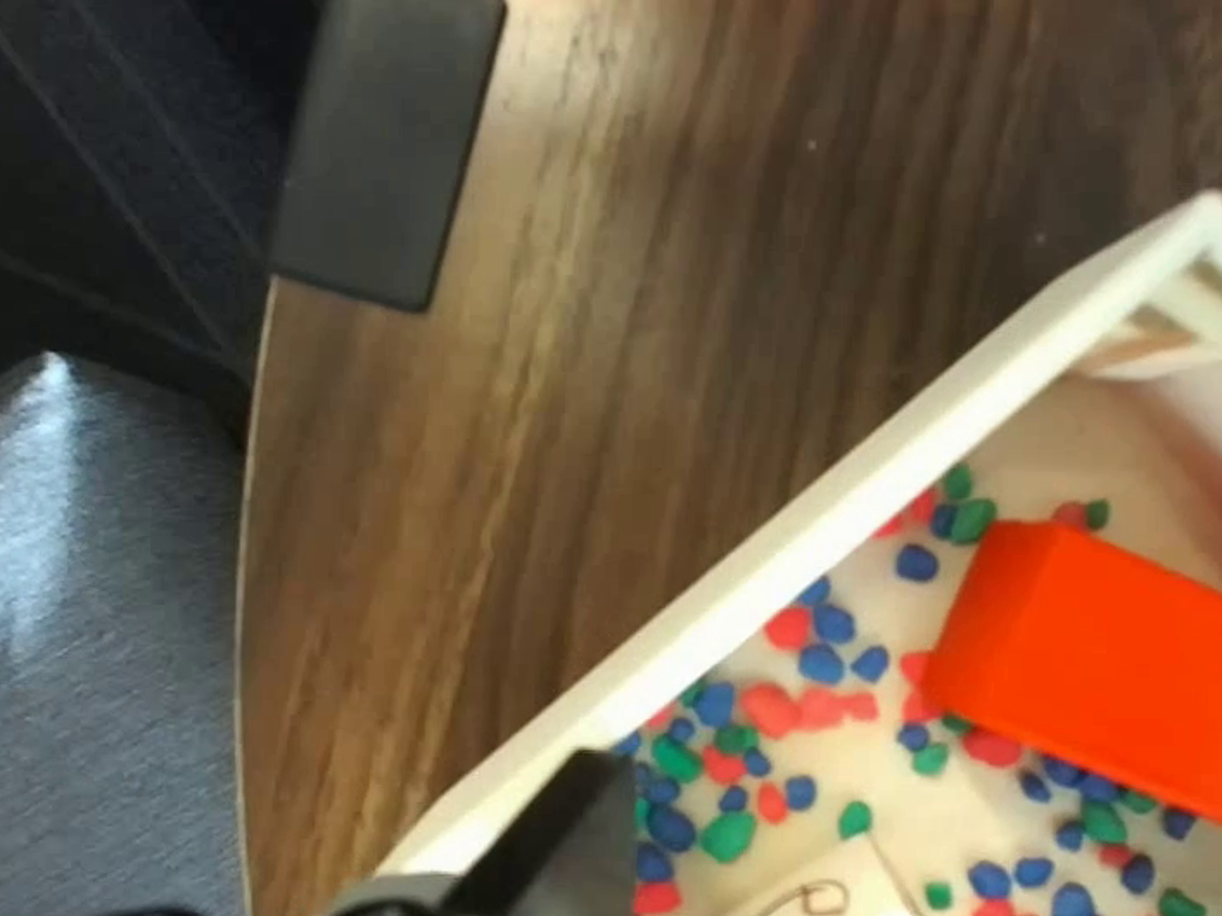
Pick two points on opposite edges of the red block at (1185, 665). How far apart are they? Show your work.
Real span: about 3.0 cm
Edge pixels: (1127, 788), (1221, 591)
Span in the image = sqrt((1221 - 1127)^2 + (788 - 591)^2) = 218 px
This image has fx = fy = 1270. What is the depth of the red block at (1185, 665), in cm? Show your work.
Distance from the camera = focal length * real span / span in the image = 1270 * 3.0 / 218 = 17.5 cm
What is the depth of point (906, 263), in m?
0.199
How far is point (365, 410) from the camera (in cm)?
20.2
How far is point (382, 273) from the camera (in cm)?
19.8
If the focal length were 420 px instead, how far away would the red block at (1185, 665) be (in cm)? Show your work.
Distance from the camera = focal length * real span / span in the image = 420 * 3.0 / 218 = 5.8 cm
